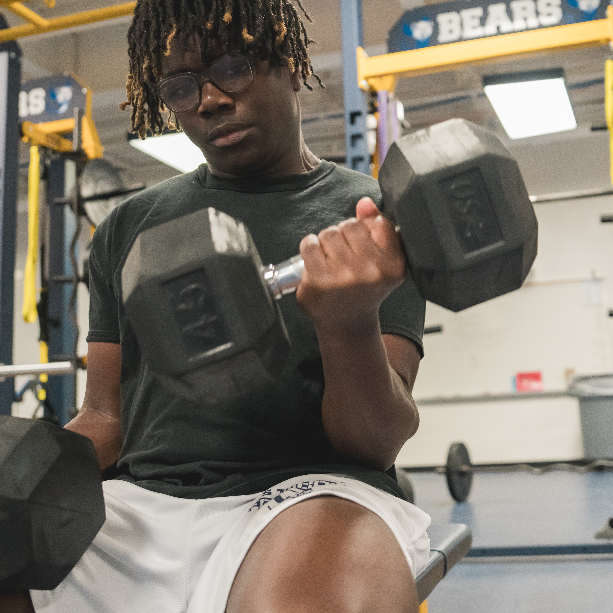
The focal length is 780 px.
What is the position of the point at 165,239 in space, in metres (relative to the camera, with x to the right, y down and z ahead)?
(-0.13, -0.06, 0.71)

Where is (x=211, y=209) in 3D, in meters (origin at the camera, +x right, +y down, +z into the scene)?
(-0.09, -0.09, 0.73)

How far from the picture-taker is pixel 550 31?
3263mm

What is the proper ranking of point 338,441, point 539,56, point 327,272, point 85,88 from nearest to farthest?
1. point 327,272
2. point 338,441
3. point 85,88
4. point 539,56

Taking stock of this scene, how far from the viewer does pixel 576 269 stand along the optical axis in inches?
286

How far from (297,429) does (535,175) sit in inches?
280

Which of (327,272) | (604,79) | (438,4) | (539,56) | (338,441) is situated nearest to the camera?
(327,272)

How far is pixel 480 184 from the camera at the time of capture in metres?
0.72

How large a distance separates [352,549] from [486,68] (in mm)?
6190

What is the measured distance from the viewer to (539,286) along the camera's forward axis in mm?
7366

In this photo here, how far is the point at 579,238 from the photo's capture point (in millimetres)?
7318

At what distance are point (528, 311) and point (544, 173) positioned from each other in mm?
1360

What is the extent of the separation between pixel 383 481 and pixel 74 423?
1.55 feet

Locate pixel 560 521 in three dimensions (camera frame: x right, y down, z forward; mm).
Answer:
(1302, 1105, 3984)

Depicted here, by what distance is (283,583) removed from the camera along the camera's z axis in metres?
0.69

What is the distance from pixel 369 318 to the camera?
801 millimetres

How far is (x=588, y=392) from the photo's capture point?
6.83m

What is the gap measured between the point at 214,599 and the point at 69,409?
11.3 feet

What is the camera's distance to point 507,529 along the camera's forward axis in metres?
3.84

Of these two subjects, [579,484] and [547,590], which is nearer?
[547,590]

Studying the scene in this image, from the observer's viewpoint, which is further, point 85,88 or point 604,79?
point 604,79

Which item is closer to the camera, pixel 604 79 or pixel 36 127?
pixel 36 127

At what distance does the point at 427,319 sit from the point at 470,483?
11.0ft
